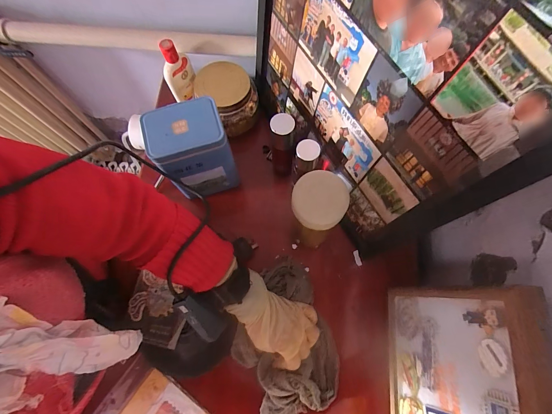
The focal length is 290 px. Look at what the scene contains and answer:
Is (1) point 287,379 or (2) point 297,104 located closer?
(1) point 287,379

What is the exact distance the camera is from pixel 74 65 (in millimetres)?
698

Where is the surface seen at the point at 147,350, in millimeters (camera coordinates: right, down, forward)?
(-197, 220, 441)

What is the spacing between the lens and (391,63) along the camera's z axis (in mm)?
267

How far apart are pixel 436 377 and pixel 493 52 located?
358 millimetres

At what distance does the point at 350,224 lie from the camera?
48.9 centimetres

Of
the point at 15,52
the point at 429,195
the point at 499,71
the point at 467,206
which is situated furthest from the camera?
the point at 15,52

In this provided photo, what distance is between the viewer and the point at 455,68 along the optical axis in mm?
218

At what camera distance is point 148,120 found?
0.39 m

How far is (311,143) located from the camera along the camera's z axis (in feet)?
1.32

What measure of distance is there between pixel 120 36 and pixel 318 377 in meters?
0.67

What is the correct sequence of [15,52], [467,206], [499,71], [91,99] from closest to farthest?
1. [499,71]
2. [467,206]
3. [15,52]
4. [91,99]

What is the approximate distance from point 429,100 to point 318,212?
0.15m

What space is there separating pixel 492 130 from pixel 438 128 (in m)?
0.04

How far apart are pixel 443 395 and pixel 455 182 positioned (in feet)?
0.86

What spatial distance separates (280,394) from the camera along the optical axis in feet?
1.34

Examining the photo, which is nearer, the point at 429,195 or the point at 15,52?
the point at 429,195

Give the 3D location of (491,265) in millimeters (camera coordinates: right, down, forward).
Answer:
(271, 73, 362)

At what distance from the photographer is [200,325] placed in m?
0.36

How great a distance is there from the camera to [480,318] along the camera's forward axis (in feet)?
0.99

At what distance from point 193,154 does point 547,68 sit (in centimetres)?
34.8

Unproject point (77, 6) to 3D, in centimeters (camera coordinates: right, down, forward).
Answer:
(-38.3, -38.9, 55.7)
